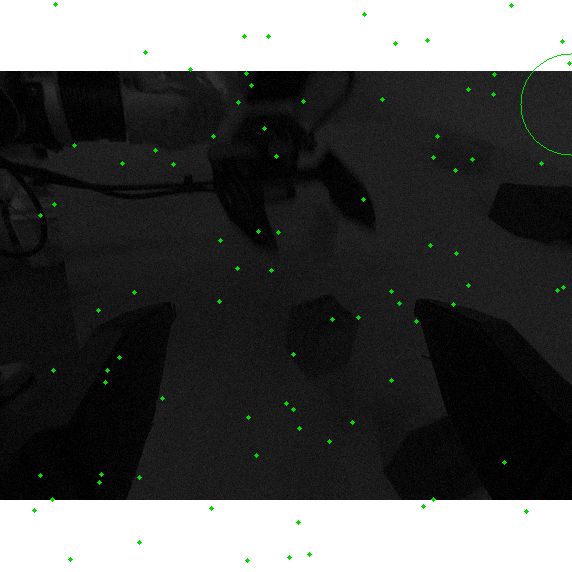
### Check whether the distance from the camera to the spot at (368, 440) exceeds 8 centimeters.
Yes

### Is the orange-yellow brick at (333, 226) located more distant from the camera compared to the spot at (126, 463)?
Yes

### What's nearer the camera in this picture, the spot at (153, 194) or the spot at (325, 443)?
It looks like the spot at (325, 443) is nearer.

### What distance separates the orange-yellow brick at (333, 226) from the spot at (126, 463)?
My estimate is 28.0 centimeters.

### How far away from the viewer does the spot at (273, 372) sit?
22.1 centimeters or so.

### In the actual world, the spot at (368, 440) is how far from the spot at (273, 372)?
Around 6.7 centimeters.

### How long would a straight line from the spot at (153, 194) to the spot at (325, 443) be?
Just about 31.5 centimeters.

